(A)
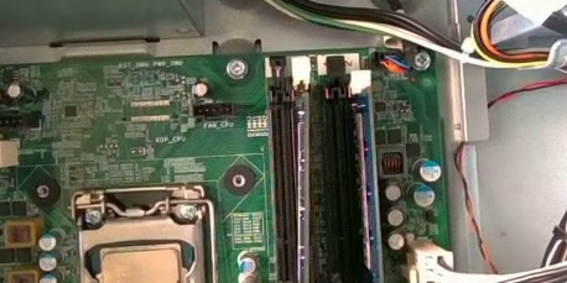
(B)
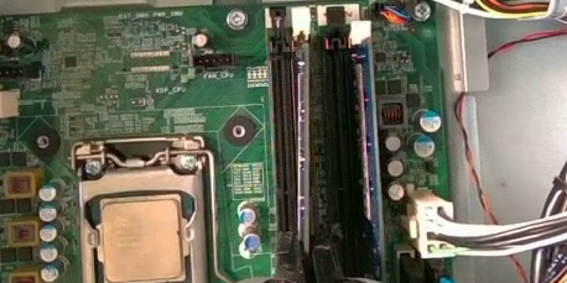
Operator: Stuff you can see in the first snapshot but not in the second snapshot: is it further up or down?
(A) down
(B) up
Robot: B
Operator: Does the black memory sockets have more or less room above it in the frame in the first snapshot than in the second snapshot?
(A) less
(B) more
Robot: B
